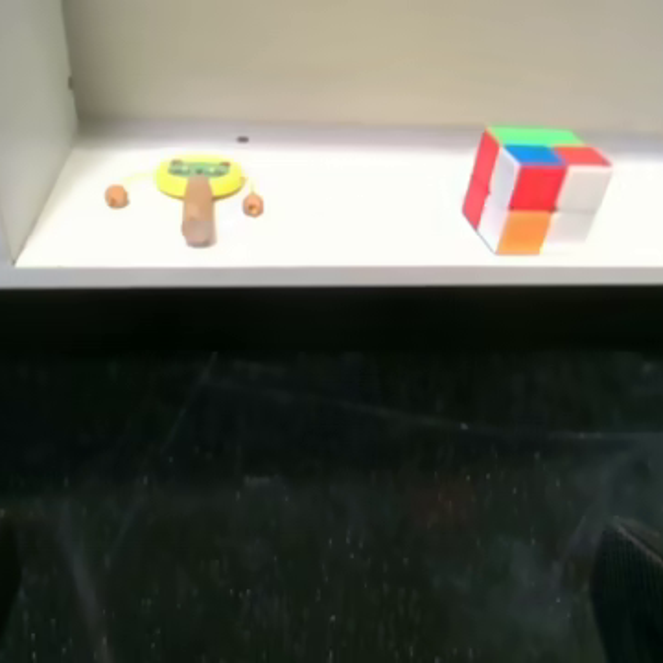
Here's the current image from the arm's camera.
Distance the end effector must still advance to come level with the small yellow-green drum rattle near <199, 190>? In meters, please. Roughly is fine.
0.25 m.
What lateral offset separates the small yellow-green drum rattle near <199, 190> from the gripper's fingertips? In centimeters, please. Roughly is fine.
Left 6 cm.
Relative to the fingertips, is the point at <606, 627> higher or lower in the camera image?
Lower.
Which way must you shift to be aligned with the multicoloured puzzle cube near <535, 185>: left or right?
Right.
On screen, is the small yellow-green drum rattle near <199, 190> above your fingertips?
Yes.
